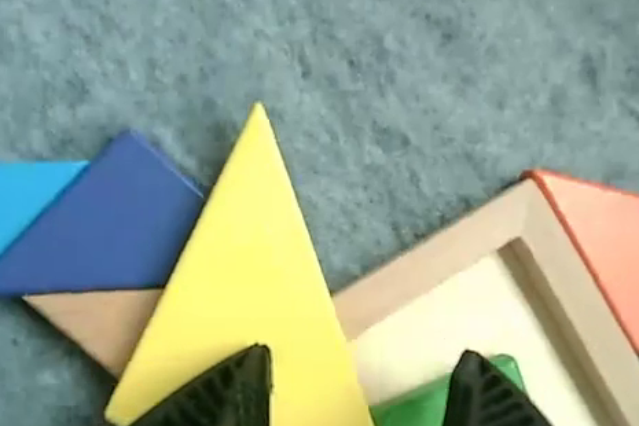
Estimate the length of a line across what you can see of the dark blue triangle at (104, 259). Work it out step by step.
Real span ≈ 2.3 cm
Endpoints: (51, 207), (134, 288)
Span in pixels = sqrt((134 - 51)^2 + (288 - 207)^2) = 116 px
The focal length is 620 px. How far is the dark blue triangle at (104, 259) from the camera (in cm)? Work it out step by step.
Depth = focal length * real span / span in pixels = 620 * 2.3 / 116 = 12.3 cm
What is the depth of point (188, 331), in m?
0.12
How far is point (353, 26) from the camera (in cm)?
14.2
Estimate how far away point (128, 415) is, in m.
0.12
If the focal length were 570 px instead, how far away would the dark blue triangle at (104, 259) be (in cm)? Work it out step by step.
Depth = focal length * real span / span in pixels = 570 * 2.3 / 116 = 11.3 cm
